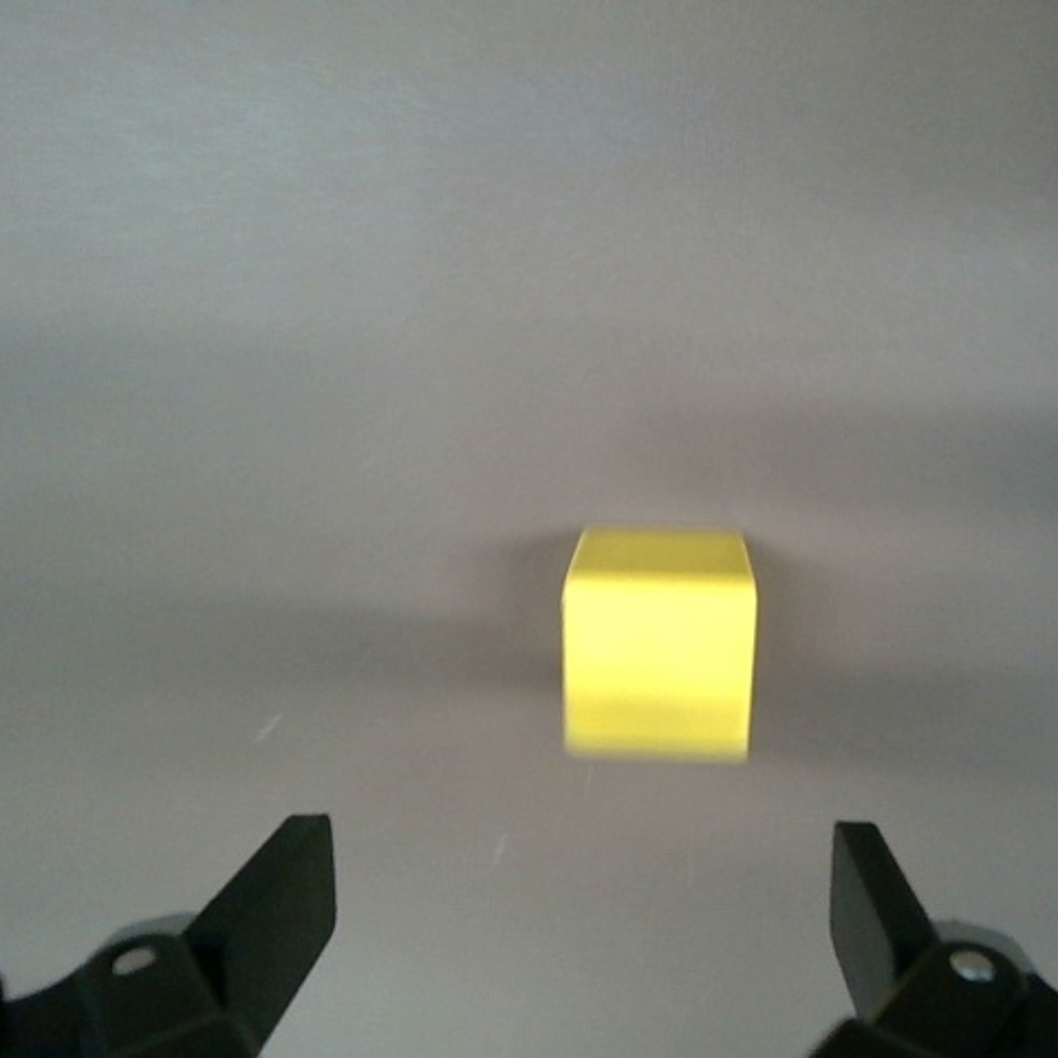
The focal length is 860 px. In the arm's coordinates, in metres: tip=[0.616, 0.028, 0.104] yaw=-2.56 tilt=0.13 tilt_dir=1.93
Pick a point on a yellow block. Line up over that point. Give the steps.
Yellow block: at (657, 600)
Going straight down, the gripper lands at: (610, 697)
Error right in the picture ~ 0.012 m
Error up in the picture ~ 0.028 m
Picture right, in the arm's axes = (cos(yaw), sin(yaw)) = (cos(-2.56), sin(-2.56)) = (-0.836, -0.549)
Picture up, in the arm's axes = (-sin(yaw), cos(yaw)) = (0.549, -0.836)
Move = error right * picture right + error up * picture up = 0.012 * (-0.836, -0.549) + 0.028 * (0.549, -0.836) = (0.005, -0.030) m
Target = tip + move = (0.616, 0.028) + (0.005, -0.030) = (0.621, -0.002) m
Distance to move = sqrt(0.005**2 + (-0.030)**2) = 0.030 m
Lined up before moving (within 0.02 m)? 0.030 >= 0.02, so no
